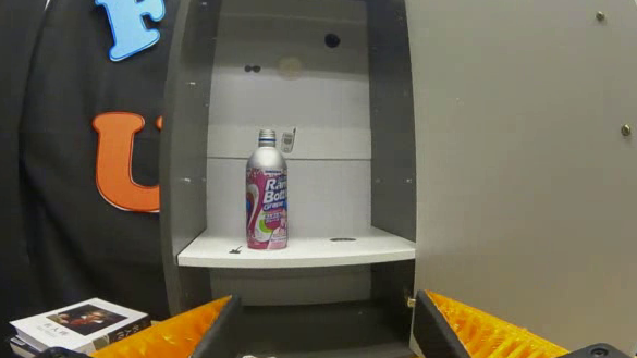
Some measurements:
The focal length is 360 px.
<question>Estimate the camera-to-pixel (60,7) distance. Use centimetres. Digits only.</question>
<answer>75.6</answer>
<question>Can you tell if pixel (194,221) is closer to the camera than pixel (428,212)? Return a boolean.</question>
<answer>False</answer>
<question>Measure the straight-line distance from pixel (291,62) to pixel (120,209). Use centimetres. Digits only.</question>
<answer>59.0</answer>
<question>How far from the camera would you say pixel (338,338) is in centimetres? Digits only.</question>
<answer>52.3</answer>
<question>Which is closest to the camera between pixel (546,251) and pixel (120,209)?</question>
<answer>pixel (546,251)</answer>
